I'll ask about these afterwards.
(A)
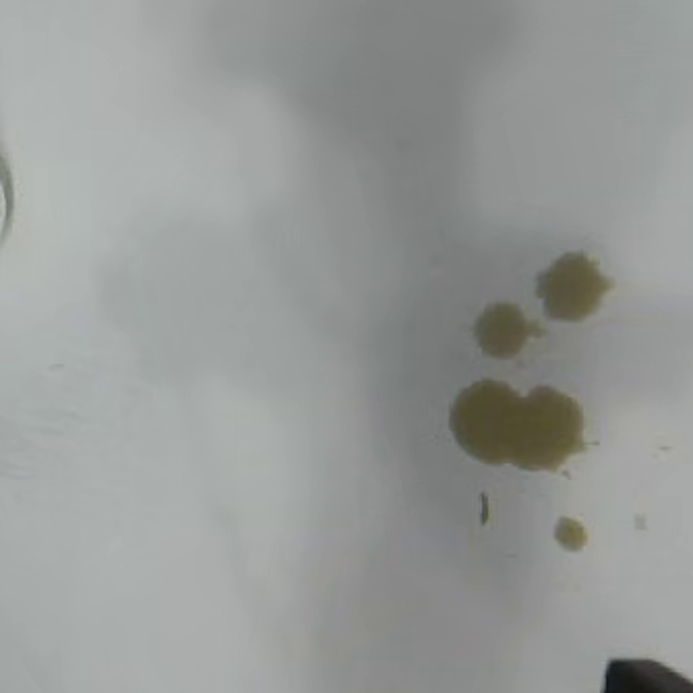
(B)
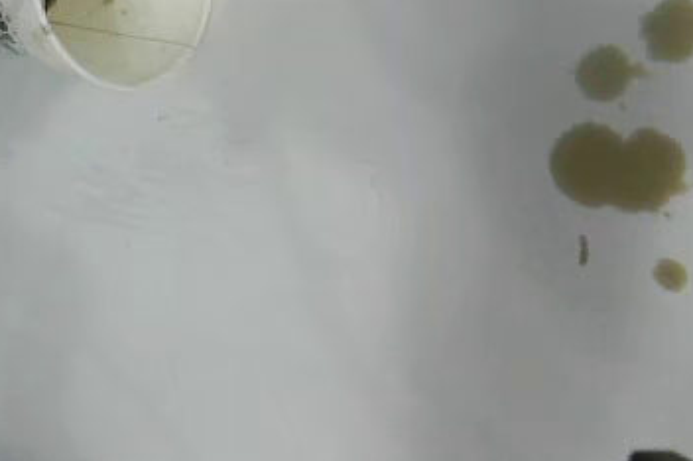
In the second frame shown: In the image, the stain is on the right.
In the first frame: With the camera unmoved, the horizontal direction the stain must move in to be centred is left.
